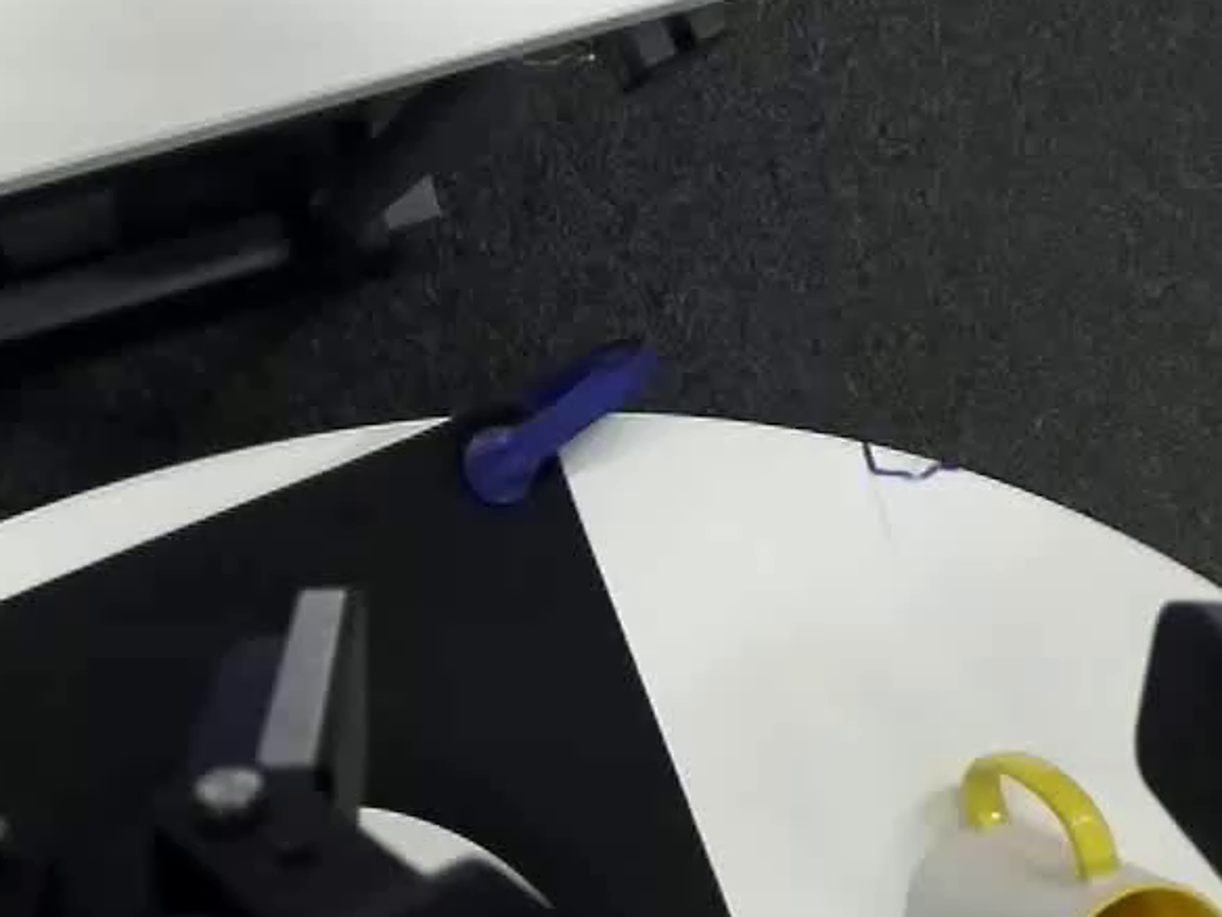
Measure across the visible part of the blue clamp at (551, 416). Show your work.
Actual size ≈ 8.6 cm
Opposite edges: (471, 490), (637, 340)
Size in the image = √((637 - 471)² + (490 - 340)²) = 224 px
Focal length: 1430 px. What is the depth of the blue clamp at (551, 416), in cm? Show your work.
Depth = focal length × actual size / size in the image = 1430 × 8.6 / 224 = 54.9 cm
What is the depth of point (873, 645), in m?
0.579
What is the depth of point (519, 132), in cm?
132.0
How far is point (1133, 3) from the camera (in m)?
1.471
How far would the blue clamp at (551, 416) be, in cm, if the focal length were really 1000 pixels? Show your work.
Depth = focal length × actual size / size in the image = 1000 × 8.6 / 224 = 38.4 cm
